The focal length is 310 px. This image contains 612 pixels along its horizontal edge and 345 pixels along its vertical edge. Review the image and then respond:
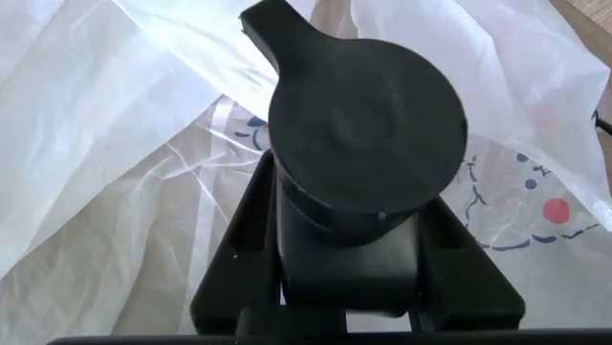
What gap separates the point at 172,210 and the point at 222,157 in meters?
0.043

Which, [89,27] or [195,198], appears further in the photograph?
[195,198]

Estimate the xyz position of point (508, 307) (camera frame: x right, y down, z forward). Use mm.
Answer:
(45, 30, 68)

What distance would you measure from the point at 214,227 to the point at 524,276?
16.6cm

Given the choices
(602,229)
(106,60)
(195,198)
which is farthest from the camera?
(195,198)

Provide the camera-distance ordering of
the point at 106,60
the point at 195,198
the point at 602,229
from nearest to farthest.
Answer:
1. the point at 602,229
2. the point at 106,60
3. the point at 195,198

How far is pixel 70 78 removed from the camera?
0.146 m

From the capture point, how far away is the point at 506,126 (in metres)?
0.133

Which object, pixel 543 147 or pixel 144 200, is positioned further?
pixel 144 200

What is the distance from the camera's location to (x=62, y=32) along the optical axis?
133mm

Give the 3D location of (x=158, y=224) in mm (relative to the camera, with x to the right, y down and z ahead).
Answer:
(-83, 30, 176)

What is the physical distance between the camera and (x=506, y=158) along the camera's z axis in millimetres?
153

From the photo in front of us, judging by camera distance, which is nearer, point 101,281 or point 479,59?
point 479,59

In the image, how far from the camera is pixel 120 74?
0.158m

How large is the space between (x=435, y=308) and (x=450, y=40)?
0.111 meters

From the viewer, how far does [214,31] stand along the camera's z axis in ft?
0.540

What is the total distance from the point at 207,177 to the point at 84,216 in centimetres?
6.8

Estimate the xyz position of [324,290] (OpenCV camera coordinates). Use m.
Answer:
(0.005, 0.028, 0.074)

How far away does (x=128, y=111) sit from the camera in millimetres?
171

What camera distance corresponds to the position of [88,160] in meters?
0.166

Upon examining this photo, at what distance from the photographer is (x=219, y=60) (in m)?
0.180

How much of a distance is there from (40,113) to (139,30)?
61mm

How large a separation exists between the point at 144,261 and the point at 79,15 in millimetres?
122
